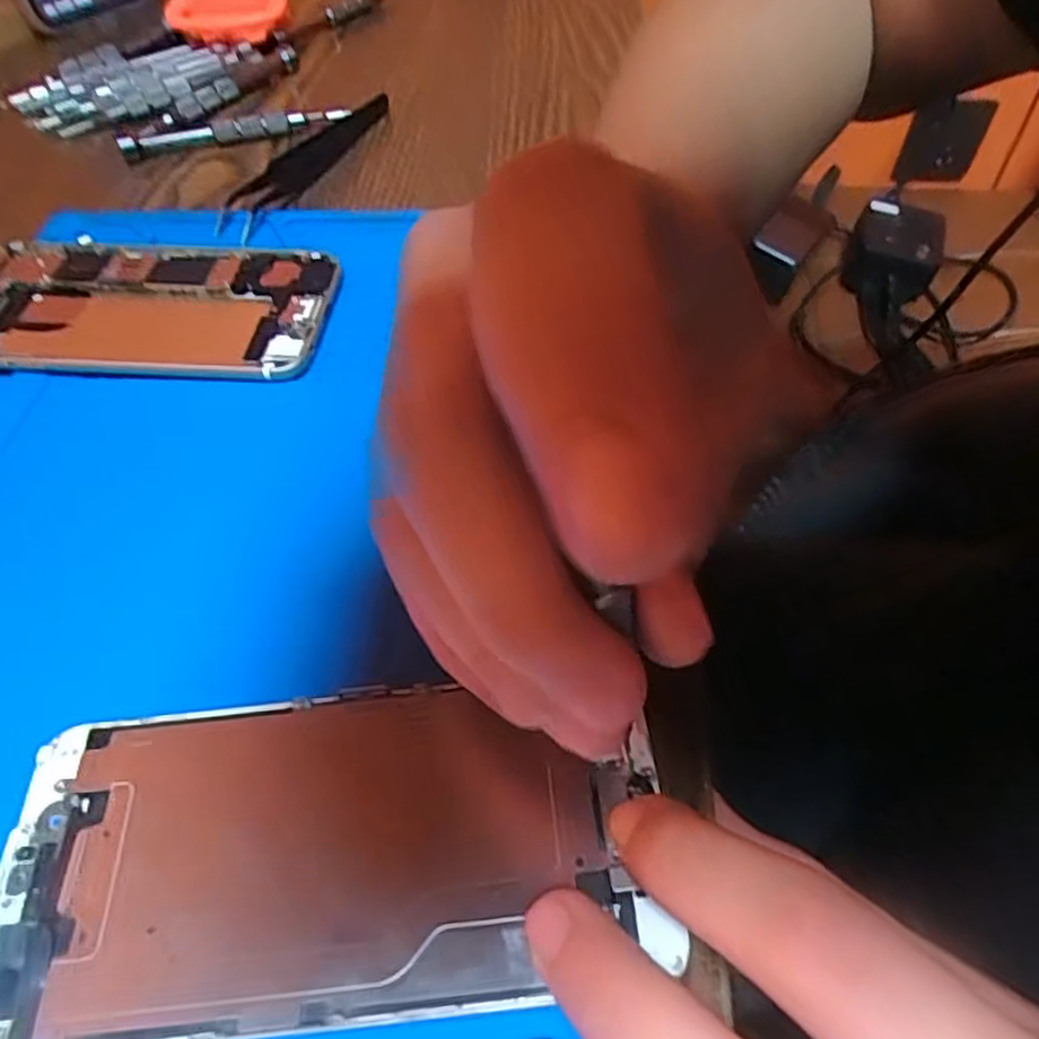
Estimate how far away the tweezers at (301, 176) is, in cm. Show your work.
Edges: (219, 232), (385, 94)
Real size parallel to the image plane ≈ 9.4 cm
Size in pixels = sqrt((385 - 219)^2 + (232 - 94)^2) = 216 px
Focal length ≈ 760 px
Distance = focal length * real size / size in pixels = 760 * 9.4 / 216 = 33.1 cm
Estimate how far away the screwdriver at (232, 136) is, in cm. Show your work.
Edges: (118, 150), (352, 112)
Real size parallel to the image plane ≈ 10.8 cm
Size in pixels = sqrt((352 - 118)^2 + (150 - 112)^2) = 237 px
Distance = focal length * real size / size in pixels = 760 * 10.8 / 237 = 34.6 cm
